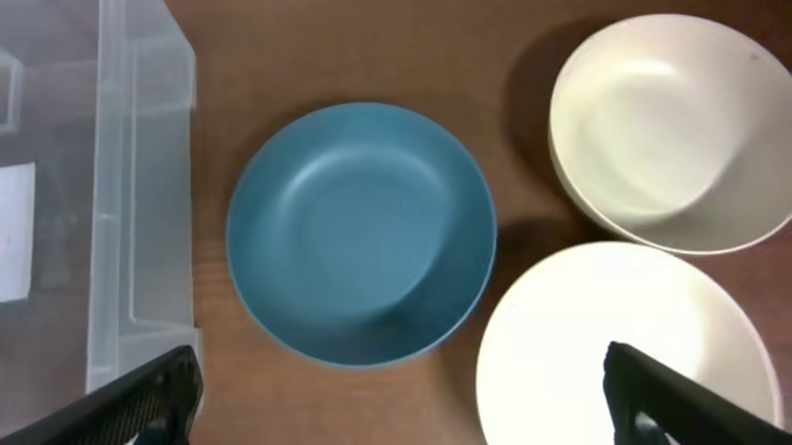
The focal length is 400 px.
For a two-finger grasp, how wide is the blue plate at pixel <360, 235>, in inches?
8.1 in
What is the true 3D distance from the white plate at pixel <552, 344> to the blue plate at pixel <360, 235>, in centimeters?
18.1 cm
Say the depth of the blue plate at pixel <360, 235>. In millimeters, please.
350 mm
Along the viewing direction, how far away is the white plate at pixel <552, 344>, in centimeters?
32.3 cm
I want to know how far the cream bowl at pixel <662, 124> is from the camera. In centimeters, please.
36.7 cm
